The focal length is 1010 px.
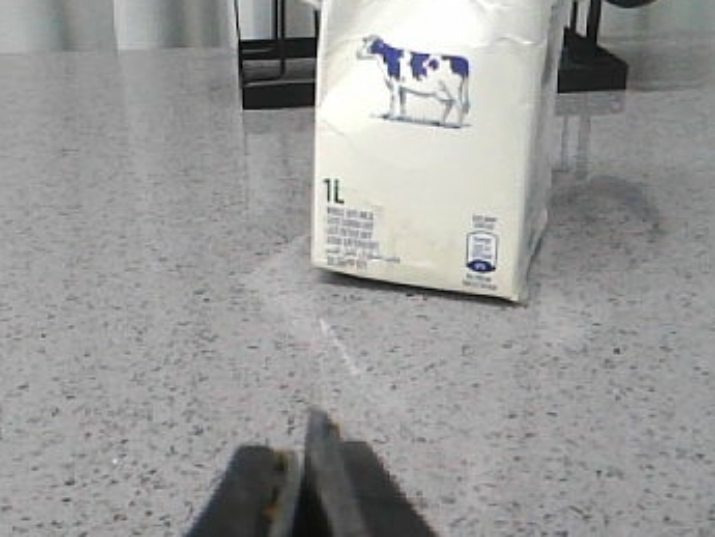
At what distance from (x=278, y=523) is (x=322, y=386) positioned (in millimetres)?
203

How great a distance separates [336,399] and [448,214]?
0.08 meters

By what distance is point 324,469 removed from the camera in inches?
4.34

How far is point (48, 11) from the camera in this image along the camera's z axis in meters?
0.74

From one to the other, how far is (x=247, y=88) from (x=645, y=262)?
10.99 inches

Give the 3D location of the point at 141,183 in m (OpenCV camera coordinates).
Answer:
(-0.101, -0.040, 0.471)

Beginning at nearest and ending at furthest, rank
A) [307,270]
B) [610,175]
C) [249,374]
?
[249,374]
[307,270]
[610,175]

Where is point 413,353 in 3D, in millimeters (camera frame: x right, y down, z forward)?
(17, 26, 317)

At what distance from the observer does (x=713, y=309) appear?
1.129ft

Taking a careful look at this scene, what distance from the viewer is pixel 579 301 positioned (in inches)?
13.76

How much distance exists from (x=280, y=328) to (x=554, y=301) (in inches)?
3.68

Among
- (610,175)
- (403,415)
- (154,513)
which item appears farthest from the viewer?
(610,175)

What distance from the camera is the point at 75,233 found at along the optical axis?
41.3 centimetres

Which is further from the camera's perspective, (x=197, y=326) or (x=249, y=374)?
(x=197, y=326)

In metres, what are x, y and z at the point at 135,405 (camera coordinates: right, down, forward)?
(-0.064, 0.040, 0.291)

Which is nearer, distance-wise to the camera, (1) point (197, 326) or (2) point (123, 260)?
(1) point (197, 326)

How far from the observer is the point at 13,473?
26.0cm

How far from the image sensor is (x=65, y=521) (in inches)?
9.54

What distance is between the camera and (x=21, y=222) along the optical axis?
16.78 inches

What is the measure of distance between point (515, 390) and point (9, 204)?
0.851ft

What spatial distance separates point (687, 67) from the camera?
65.3cm

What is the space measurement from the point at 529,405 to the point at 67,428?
13.0cm

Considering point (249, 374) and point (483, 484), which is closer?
point (483, 484)
